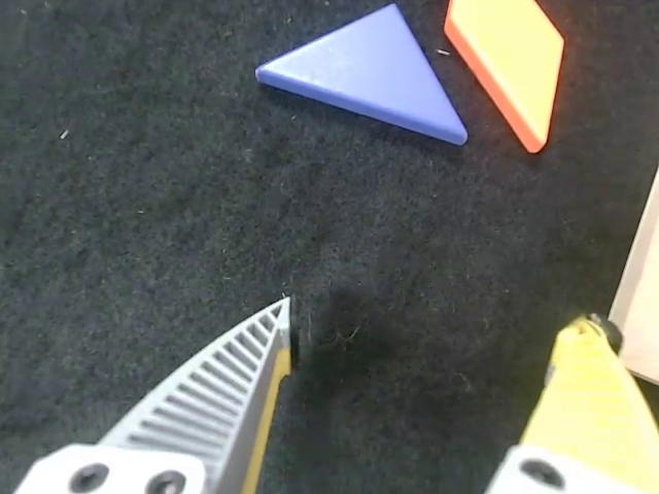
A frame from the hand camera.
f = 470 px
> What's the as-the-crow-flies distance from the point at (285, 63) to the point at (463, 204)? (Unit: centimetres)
6.7
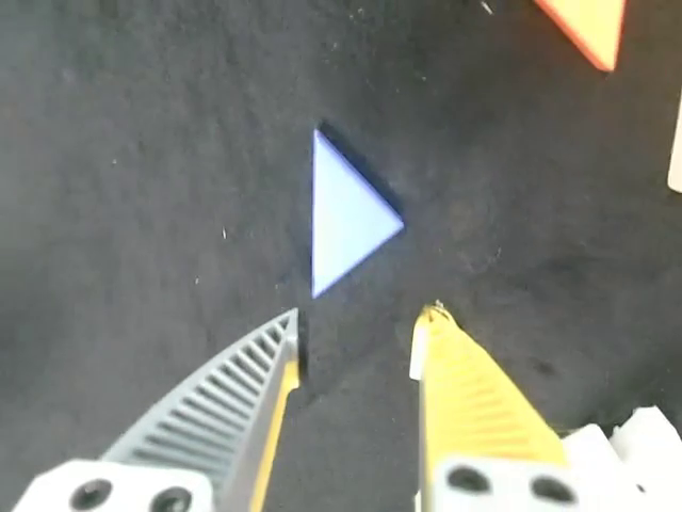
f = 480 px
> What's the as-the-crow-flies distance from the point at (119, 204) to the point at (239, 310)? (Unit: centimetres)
6.3
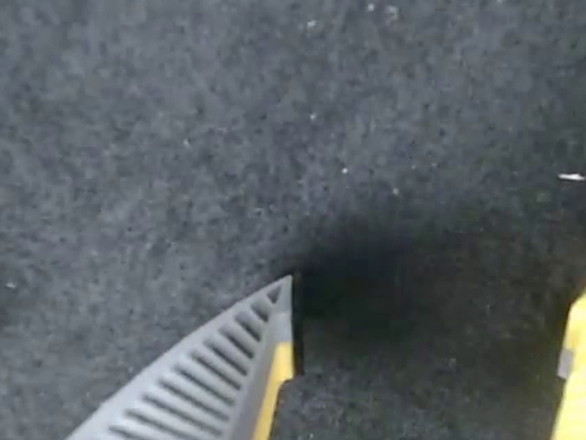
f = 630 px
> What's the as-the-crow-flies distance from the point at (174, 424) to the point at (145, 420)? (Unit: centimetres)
0.4
